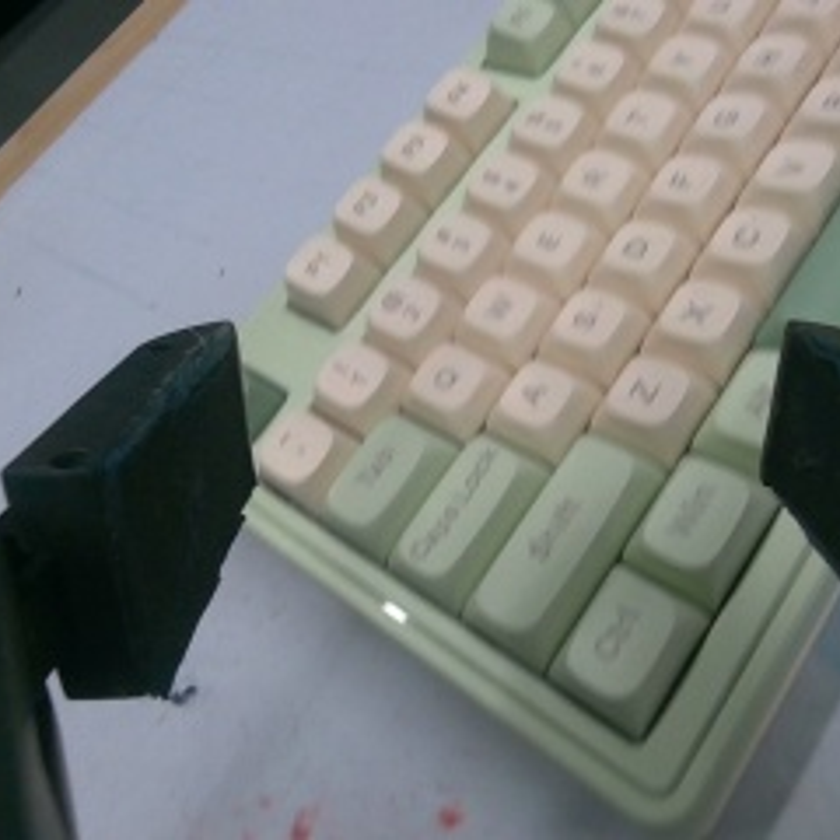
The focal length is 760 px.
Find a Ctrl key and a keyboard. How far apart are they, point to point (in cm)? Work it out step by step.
Ctrl key: at (635, 635), depth ~ 11.8 cm
Keyboard: at (687, 173), depth ~ 15.8 cm
Gap across the image ~ 8.7 cm
Depth gap = 15.8 - 11.8 = 4.0 cm
Distance = sqrt(gap across the image**2 + depth gap**2) = sqrt(8.7**2 + 4.0**2) = 9.6 cm
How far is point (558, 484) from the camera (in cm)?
13.5
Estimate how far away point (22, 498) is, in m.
0.072
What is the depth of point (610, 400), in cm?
13.9
